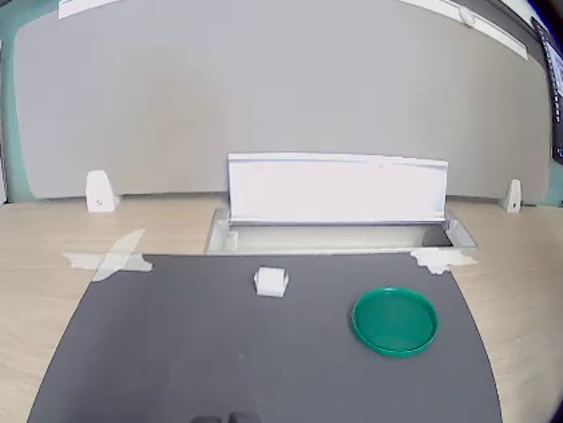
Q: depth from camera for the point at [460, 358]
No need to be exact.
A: 261 mm
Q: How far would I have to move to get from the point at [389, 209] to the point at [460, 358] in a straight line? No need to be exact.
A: 273 mm
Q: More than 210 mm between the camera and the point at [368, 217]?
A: yes
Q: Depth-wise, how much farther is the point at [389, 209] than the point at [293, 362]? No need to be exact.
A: 227 mm
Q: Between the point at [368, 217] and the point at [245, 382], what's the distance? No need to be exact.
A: 311 mm
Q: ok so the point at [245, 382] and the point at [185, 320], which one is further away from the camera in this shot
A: the point at [185, 320]
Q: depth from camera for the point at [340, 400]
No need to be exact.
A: 237 mm
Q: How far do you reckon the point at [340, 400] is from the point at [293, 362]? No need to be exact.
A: 55 mm
